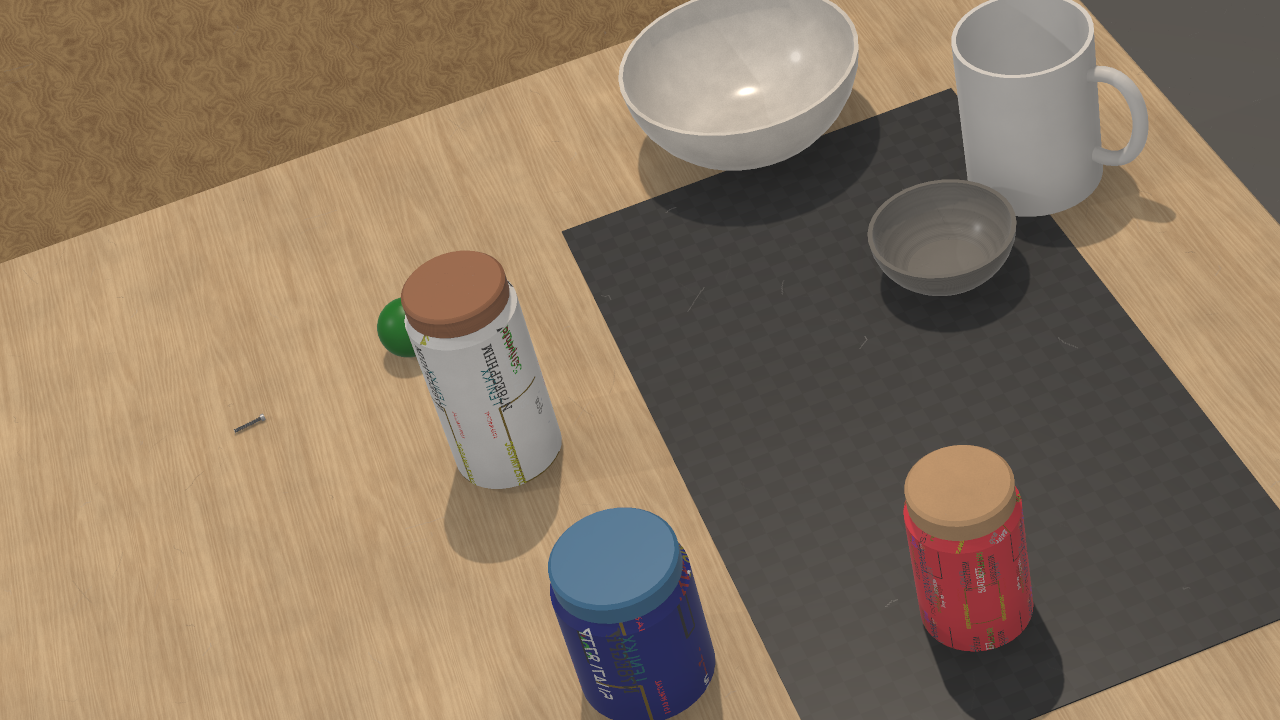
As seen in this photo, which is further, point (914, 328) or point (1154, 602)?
point (914, 328)

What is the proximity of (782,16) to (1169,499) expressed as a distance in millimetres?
495

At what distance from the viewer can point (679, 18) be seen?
1.554m

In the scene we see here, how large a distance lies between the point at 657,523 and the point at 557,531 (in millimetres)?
161

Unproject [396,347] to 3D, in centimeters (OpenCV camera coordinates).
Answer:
(-15.7, -0.8, 142.1)

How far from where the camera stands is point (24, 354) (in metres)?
1.524

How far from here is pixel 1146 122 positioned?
1.368 metres

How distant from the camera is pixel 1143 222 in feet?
4.587

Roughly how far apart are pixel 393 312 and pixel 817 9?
37.2 cm

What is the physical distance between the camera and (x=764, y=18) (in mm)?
1560

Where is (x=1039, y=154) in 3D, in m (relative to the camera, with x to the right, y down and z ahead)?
(0.252, -0.129, 1.384)

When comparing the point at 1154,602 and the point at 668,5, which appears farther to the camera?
the point at 668,5

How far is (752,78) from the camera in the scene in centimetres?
156.7

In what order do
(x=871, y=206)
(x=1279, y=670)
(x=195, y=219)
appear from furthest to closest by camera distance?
1. (x=195, y=219)
2. (x=871, y=206)
3. (x=1279, y=670)

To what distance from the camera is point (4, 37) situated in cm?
163.3

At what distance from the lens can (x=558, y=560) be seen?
1152 mm

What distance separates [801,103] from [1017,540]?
498 millimetres

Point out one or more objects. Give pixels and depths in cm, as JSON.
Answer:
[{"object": "bowl", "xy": [942, 236], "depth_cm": 141.6}, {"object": "jar", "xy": [968, 548], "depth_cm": 112.0}]
